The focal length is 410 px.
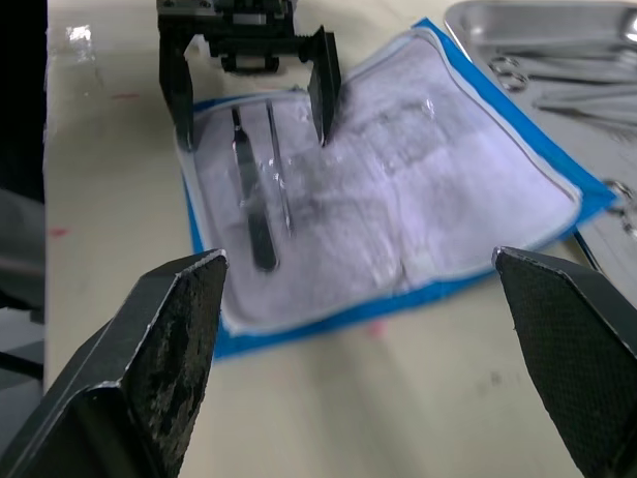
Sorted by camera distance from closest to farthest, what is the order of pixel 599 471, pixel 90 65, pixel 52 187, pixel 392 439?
pixel 599 471 → pixel 392 439 → pixel 52 187 → pixel 90 65

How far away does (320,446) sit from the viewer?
15.4cm

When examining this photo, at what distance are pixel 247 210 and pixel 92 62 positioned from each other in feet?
0.692

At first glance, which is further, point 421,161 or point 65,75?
point 65,75

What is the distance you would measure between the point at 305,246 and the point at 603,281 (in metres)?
0.135

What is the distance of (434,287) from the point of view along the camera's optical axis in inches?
7.07

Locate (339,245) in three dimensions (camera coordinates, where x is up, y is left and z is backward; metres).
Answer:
(-0.003, -0.010, -0.193)

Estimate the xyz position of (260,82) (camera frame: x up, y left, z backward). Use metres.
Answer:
(0.110, 0.041, -0.283)

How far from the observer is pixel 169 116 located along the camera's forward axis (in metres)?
0.268

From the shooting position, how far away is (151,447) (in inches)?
2.41

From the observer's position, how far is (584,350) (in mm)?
67

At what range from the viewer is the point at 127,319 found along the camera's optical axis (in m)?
0.063

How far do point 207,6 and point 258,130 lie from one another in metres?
0.081

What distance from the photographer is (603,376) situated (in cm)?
6.3

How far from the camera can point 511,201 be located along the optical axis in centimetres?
17.7

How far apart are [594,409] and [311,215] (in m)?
0.150

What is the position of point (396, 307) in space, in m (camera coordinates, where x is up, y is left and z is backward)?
(-0.031, -0.035, -0.183)

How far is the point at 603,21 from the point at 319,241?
0.366 meters

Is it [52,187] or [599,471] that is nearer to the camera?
[599,471]

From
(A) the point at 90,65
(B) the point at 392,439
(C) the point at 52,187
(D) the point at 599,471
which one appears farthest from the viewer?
(A) the point at 90,65

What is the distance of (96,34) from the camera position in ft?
1.088

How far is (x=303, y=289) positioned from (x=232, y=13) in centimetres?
17.9

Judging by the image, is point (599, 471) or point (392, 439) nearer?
point (599, 471)
